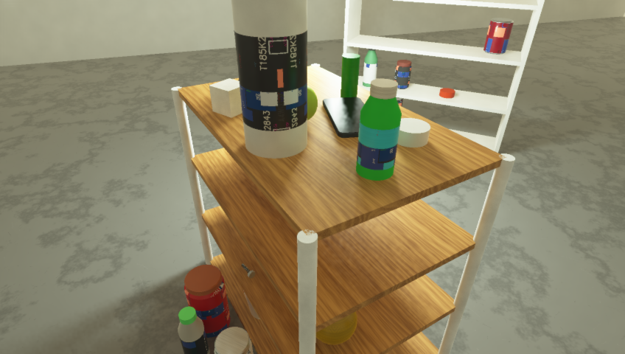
distance camera to the jar located at 208,298 (cm):
73.2
estimated depth of the phone located at 344,115 (cm):
61.1
the block located at 226,97 camera depth (cm):
60.5
